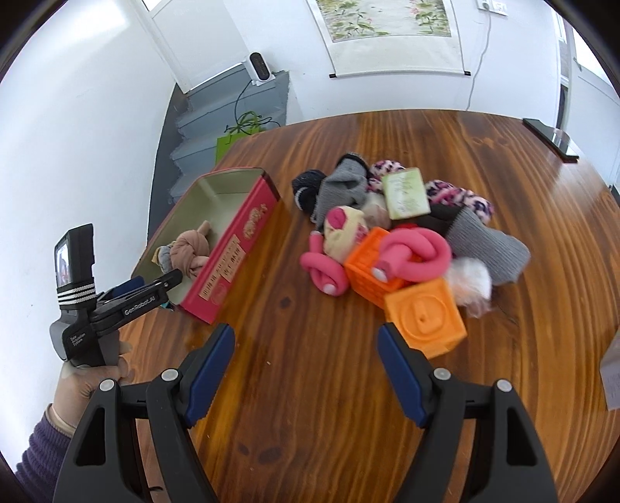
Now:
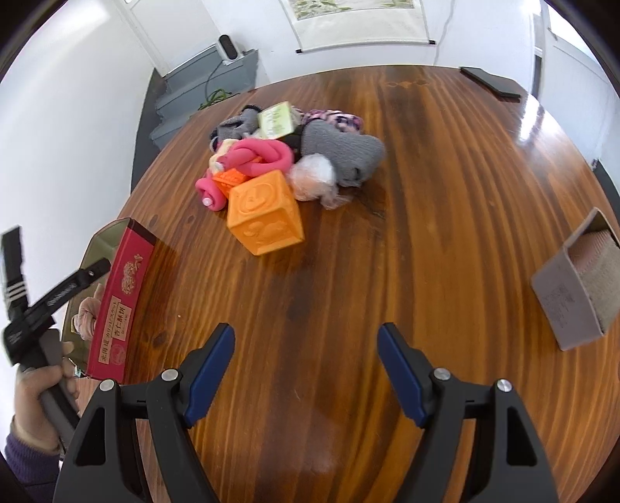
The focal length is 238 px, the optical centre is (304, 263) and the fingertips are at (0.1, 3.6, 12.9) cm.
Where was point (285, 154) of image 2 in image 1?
[444, 253]
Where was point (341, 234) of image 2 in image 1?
[486, 344]
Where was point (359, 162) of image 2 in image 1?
[515, 275]
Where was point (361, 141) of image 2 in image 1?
[514, 248]
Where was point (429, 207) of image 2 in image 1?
[546, 311]
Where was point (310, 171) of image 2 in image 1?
[471, 282]
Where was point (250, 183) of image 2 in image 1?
[412, 291]
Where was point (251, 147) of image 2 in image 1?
[408, 243]
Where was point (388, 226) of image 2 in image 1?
[521, 333]
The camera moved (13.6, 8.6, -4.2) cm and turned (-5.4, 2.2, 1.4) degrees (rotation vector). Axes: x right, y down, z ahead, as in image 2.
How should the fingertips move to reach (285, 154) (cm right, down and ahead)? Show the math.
Match in image 1: (444, 253)
Lens distortion: too large to triangulate
Depth ≈ 21.9 cm
Right of the camera ≈ -1.9 cm
Down from the camera ≈ -11.0 cm
Offset = (right, down, depth) − fingertips = (-1.9, -11.0, 21.9) − (0.1, 3.6, 12.9) = (-2.0, -14.6, 9.0) cm
Between the fingers? no
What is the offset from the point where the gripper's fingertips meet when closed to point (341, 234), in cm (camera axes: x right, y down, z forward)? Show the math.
Match in image 1: (486, 344)
Lens distortion: too large to triangulate
Depth ≈ 22.3 cm
Right of the camera = (x − centre x) × depth ÷ focal length = (341 − 304) × 22.3 ÷ 238 = 3.5 cm
Down from the camera = (y − centre y) × depth ÷ focal length = (234 − 263) × 22.3 ÷ 238 = -2.7 cm
Offset = (right, down, depth) − fingertips = (3.5, -2.7, 22.3) − (0.1, 3.6, 12.9) = (3.4, -6.3, 9.4) cm
Between the fingers? no
